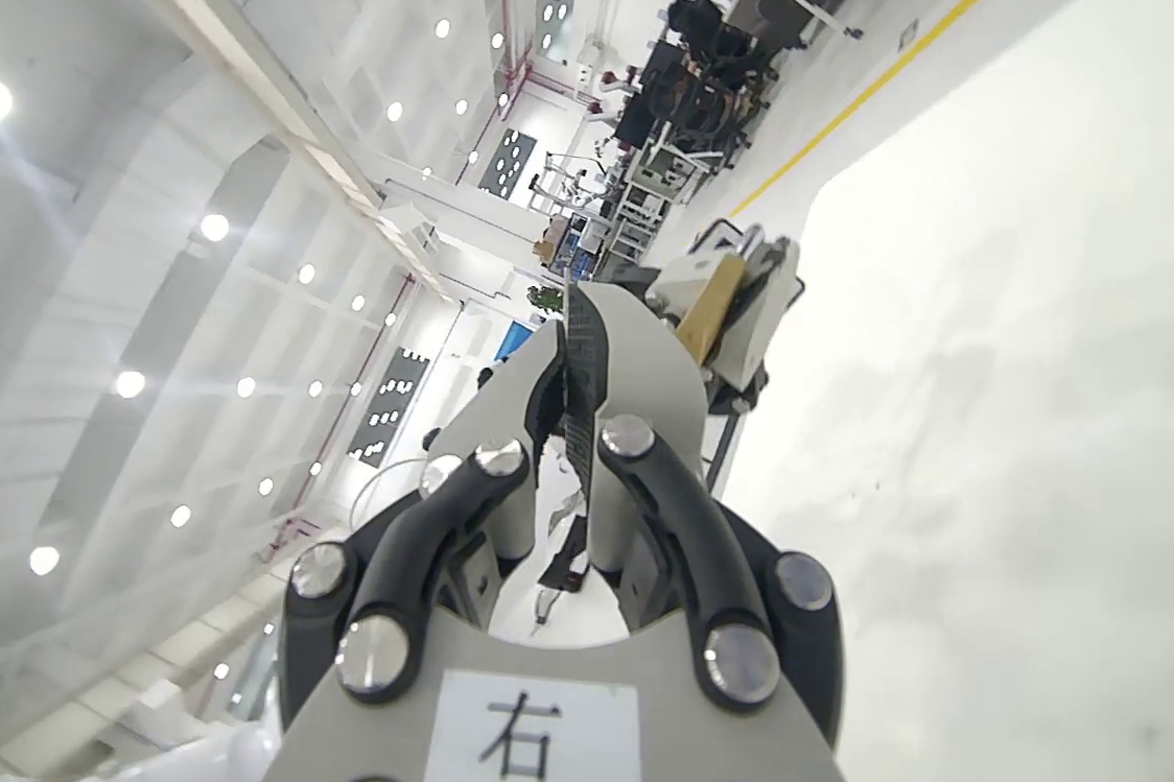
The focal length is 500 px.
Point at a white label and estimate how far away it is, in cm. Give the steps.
Pixel: (511, 738)
Edge pixels: (434, 731), (640, 751)
Span in pixels = √((640 − 434)² + (751 − 731)²) = 207 px
Real span ≈ 2.1 cm
Distance from the camera = focal length × real span ÷ span in pixels = 500 × 2.1 ÷ 207 = 5.1 cm
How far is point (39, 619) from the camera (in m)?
3.34
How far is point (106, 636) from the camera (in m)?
4.01
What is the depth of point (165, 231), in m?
3.28
